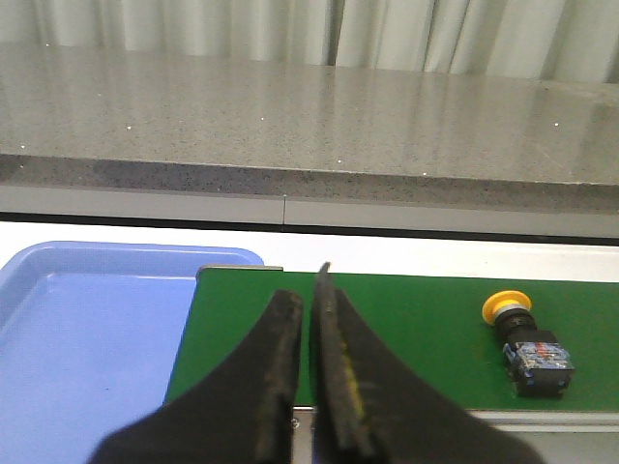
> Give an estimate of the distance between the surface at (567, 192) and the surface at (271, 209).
38.2 cm.
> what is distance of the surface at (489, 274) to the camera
58.7 cm.
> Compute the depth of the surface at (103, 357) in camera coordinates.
43.0 cm.
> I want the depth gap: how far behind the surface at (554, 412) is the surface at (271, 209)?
30.2 cm.
